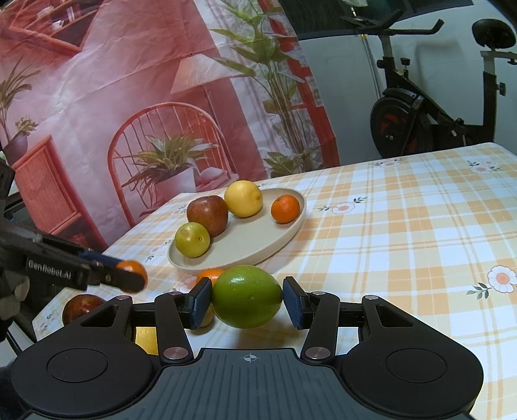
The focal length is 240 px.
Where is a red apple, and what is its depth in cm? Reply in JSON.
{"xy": [209, 212], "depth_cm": 33.4}
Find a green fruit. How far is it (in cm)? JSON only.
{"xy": [246, 295], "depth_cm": 13.1}
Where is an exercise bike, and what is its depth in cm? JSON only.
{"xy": [403, 129], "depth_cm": 100.3}
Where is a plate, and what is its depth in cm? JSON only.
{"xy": [250, 239], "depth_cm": 31.2}
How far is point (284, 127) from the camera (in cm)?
90.4
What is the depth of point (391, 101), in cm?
97.6
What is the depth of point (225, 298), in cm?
13.3
